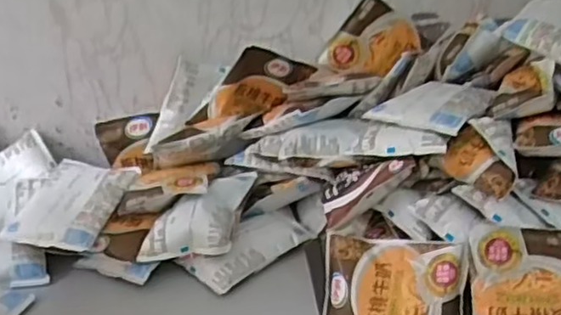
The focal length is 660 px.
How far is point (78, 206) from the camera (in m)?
0.680
